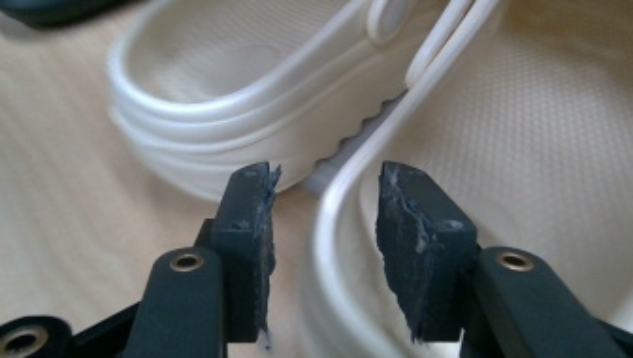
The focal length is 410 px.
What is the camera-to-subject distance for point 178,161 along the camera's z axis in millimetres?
132

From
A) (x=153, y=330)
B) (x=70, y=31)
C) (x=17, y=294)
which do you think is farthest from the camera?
(x=70, y=31)

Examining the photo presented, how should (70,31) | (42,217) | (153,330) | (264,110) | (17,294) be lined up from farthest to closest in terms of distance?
(70,31), (42,217), (17,294), (264,110), (153,330)

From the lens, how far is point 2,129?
21.1cm

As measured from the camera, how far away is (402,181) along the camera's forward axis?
0.092m

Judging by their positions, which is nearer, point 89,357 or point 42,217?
point 89,357

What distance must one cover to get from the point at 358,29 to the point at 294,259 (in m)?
0.090

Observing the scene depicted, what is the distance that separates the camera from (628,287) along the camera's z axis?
0.458 feet

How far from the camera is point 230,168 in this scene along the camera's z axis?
0.460 feet

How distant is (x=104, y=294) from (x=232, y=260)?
111 millimetres

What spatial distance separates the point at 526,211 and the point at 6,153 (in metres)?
0.245

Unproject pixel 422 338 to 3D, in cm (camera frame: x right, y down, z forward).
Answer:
(2.0, 3.1, 8.0)

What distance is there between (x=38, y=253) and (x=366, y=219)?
139mm

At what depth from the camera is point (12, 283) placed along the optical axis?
0.160 m

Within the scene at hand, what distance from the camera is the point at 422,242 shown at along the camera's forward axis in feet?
0.252

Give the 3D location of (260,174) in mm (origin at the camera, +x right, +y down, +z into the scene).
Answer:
(-13, -1, 98)

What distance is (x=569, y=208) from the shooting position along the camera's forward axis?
0.163 meters

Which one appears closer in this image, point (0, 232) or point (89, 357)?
point (89, 357)

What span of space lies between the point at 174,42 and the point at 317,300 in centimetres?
11.9

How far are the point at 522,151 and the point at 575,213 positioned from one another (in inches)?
1.29

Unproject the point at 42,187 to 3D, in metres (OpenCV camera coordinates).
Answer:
(-0.131, 0.004, 0.188)

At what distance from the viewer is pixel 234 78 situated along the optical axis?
0.169 metres

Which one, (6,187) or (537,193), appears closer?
(537,193)
